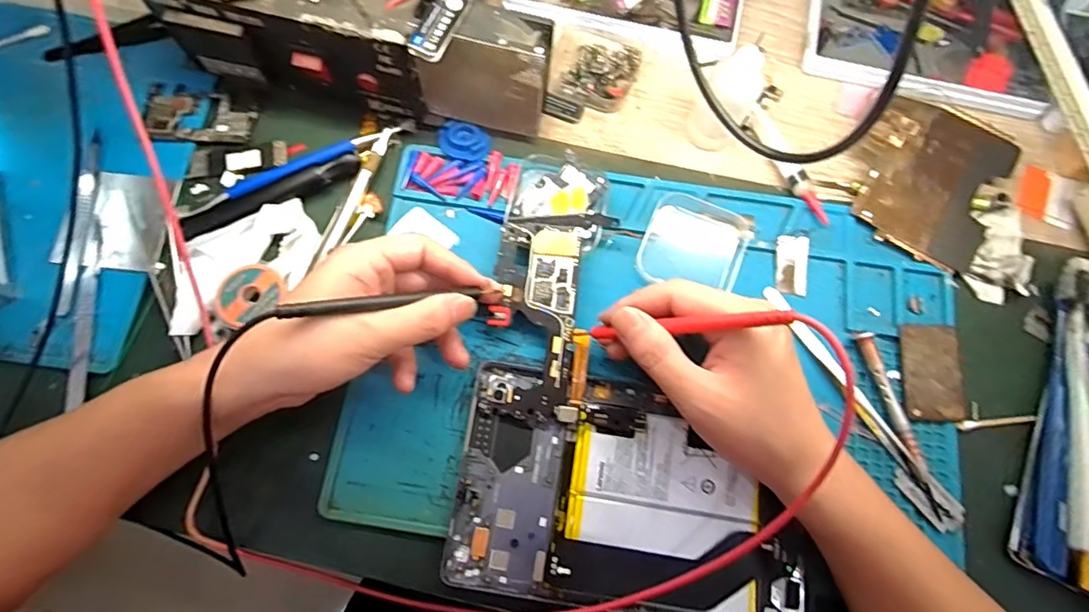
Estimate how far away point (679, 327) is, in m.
0.288
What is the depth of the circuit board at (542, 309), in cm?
34.4
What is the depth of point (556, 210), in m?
0.355
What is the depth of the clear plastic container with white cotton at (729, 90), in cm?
36.4
